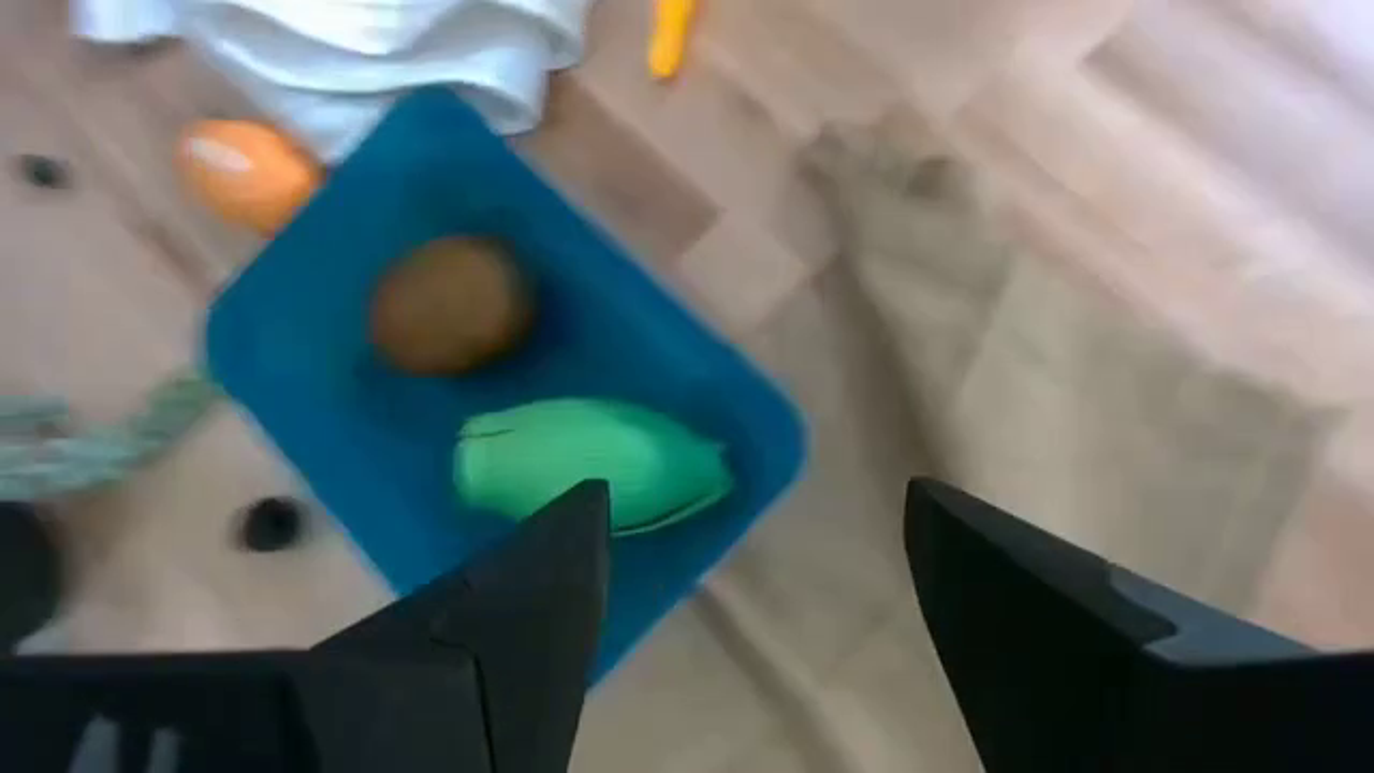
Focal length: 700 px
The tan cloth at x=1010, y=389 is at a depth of 10 in.
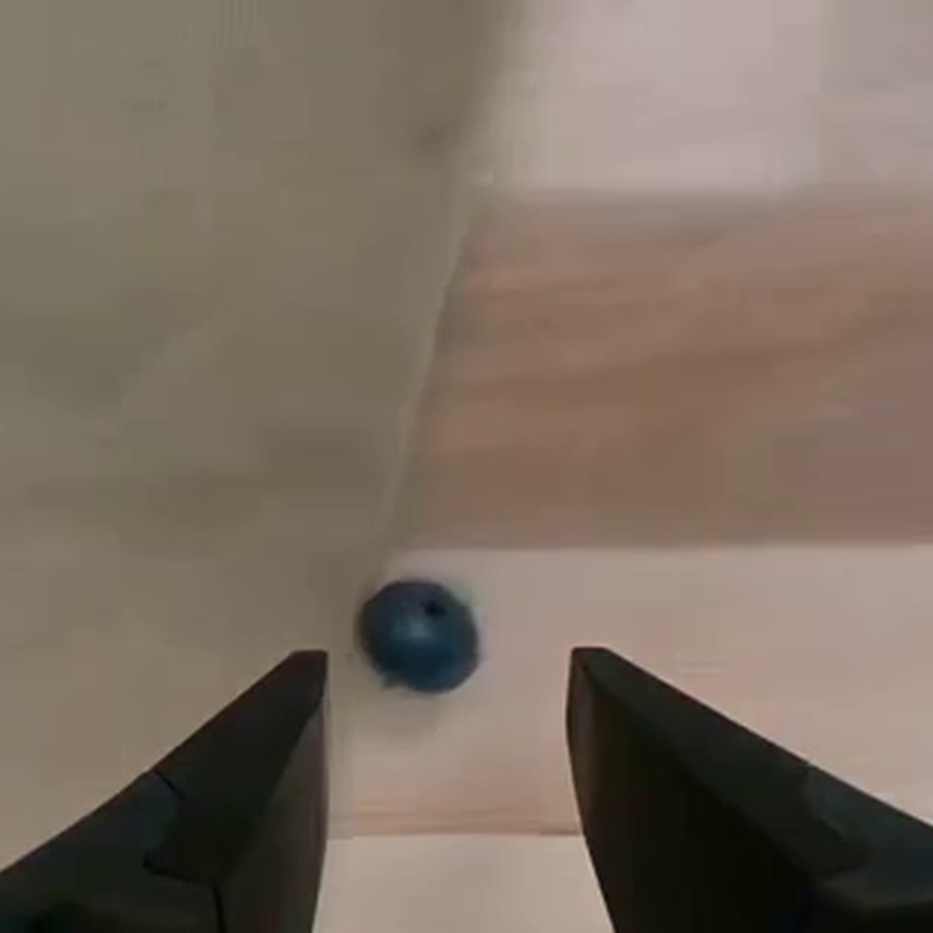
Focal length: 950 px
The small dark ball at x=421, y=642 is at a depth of 5 in.
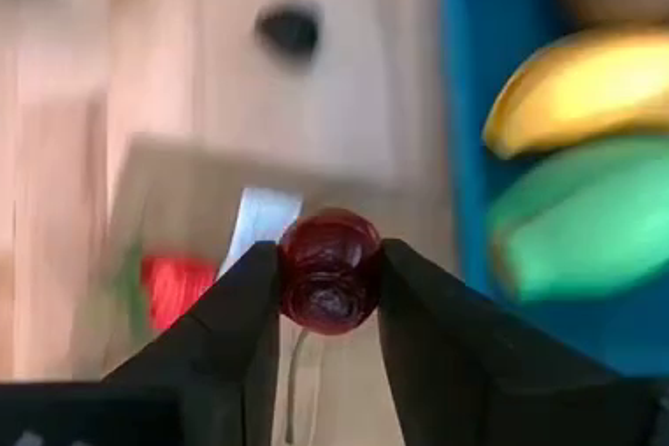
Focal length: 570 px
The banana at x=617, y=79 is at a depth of 8 in.
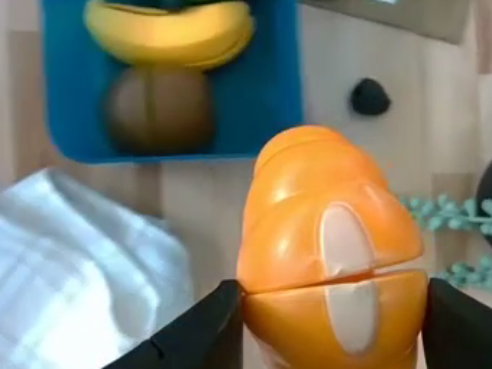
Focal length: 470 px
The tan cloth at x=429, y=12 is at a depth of 13 in.
